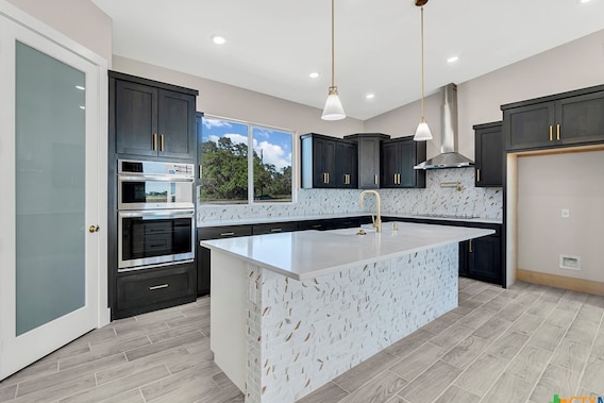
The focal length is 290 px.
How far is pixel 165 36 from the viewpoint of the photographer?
3.19 metres

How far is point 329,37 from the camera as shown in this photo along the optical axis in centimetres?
342

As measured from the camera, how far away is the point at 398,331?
2.61 metres

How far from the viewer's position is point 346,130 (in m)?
6.35

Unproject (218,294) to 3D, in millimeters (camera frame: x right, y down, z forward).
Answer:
(-615, 678, 2132)

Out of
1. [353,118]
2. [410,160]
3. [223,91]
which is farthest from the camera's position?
[353,118]

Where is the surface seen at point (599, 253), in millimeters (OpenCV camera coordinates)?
(3854, 673, 3796)

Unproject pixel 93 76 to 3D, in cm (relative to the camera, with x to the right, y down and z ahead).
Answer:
(-199, -120, 273)

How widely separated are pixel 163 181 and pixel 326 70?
2.75 meters

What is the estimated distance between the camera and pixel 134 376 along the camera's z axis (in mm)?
2037

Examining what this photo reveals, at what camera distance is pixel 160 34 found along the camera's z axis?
3152 millimetres

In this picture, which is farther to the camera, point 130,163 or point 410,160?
point 410,160

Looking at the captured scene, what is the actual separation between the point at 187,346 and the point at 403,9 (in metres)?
3.94

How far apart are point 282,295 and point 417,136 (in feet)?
7.67

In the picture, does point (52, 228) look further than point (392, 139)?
No

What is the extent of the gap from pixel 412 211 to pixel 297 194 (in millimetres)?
2389

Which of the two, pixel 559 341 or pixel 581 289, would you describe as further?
pixel 581 289

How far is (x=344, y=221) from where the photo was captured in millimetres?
5331

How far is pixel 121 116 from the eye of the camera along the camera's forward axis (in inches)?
115

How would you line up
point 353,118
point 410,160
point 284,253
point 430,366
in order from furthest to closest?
point 353,118, point 410,160, point 430,366, point 284,253

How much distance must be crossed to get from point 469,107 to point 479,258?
8.35 feet

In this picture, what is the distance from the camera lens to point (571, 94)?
11.5 ft

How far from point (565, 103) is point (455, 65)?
149cm
